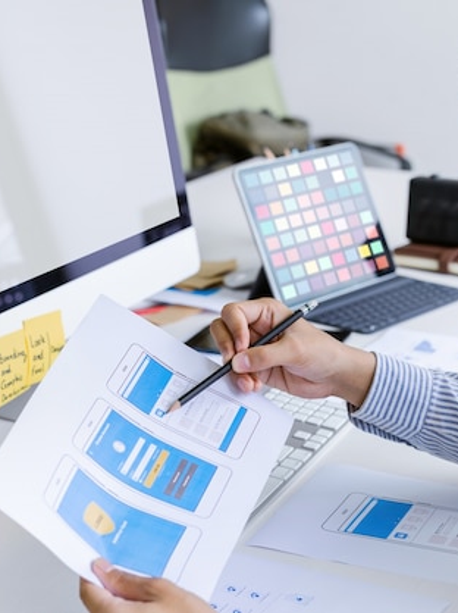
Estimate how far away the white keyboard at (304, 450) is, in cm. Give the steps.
Endpoints: (272, 388), (258, 514)
Real span ~ 14.0 cm
Apparent span = sqrt((272 - 258)**2 + (514 - 388)**2) = 127 px
Focal length ~ 1050 px
Distance from the camera = focal length * real span / apparent span = 1050 * 14.0 / 127 = 115.7 cm
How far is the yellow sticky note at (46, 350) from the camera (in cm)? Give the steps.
Endpoints: (33, 317), (39, 382)
Real span ~ 7.2 cm
Apparent span = sqrt((39 - 33)**2 + (382 - 317)**2) = 65 px
Distance from the camera = focal length * real span / apparent span = 1050 * 7.2 / 65 = 116.3 cm
